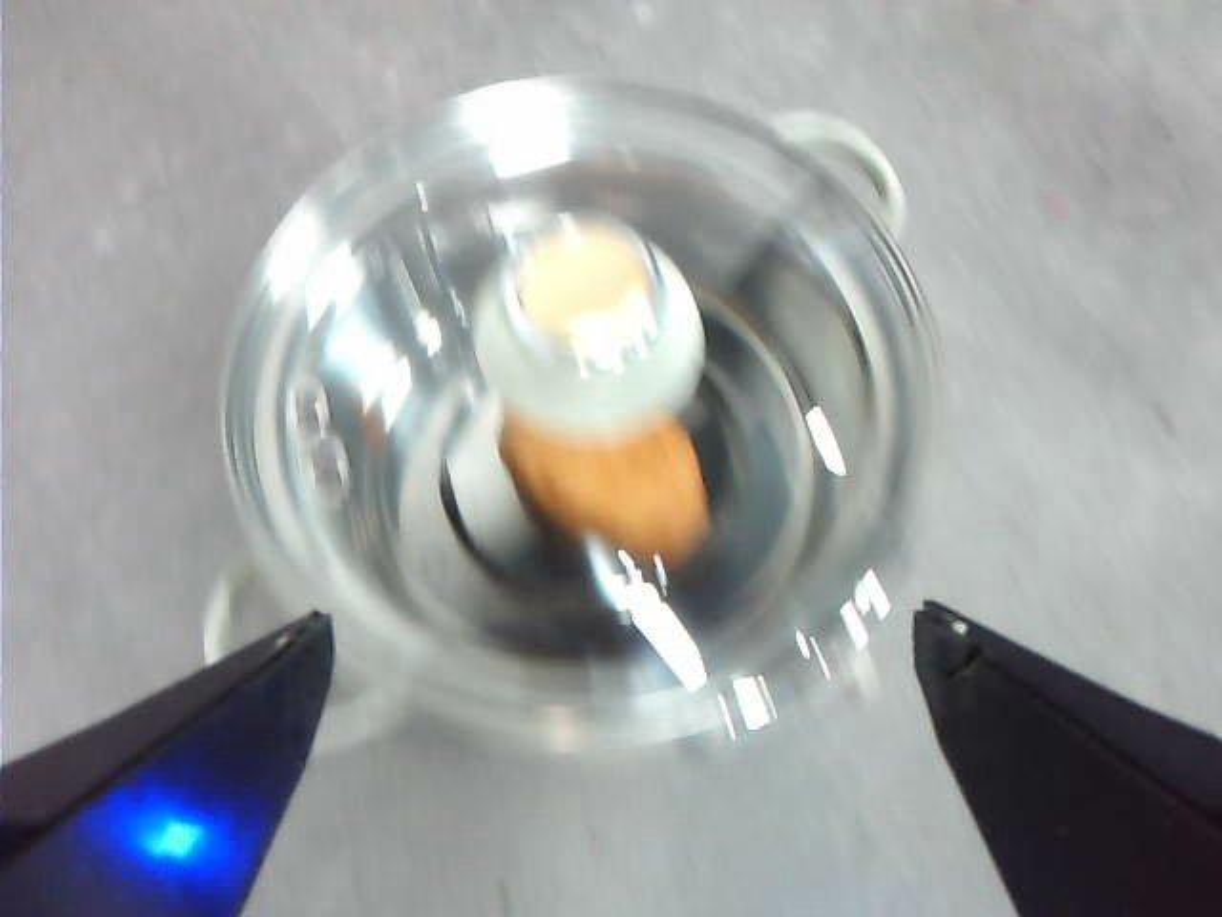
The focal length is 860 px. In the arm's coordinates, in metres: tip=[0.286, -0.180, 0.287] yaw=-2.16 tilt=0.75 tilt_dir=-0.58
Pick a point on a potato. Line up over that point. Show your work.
Potato: at (608, 484)
Where the gripper would land: (634, 729)
Offset right in the picture ≈ -0.009 m
Offset up in the picture ≈ 0.095 m
Picture right, in the arm's axes = (cos(yaw), sin(yaw)) = (cos(-2.16), sin(-2.16)) = (-0.556, -0.831)
Picture up, in the arm's axes = (-sin(yaw), cos(yaw)) = (0.831, -0.556)
Move = offset right × picture right + offset up × picture up = -0.009 × (-0.556, -0.831) + 0.095 × (0.831, -0.556) = (0.084, -0.045) m
New position = tip + move = (0.286, -0.180) + (0.084, -0.045) = (0.370, -0.225) m
Distance to move = √(0.084² + (-0.045)²) = 0.095 m
Lined up before the move (within 0.02 m)? 0.095 ≥ 0.02, so no
